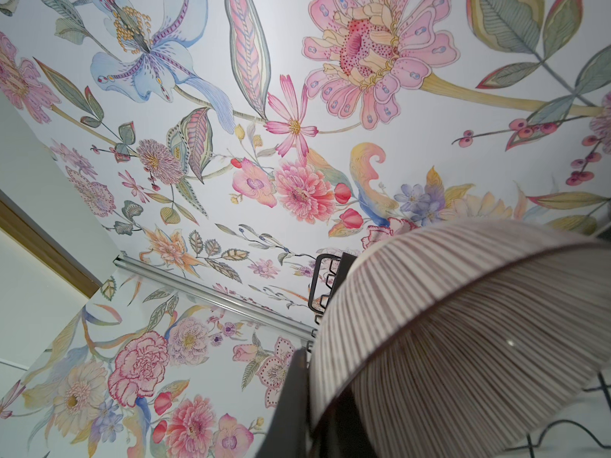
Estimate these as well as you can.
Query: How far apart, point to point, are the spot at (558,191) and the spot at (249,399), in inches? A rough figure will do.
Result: 30 inches
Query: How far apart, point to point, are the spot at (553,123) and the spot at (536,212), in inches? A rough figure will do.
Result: 4 inches
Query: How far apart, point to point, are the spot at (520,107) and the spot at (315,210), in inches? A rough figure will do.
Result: 11 inches
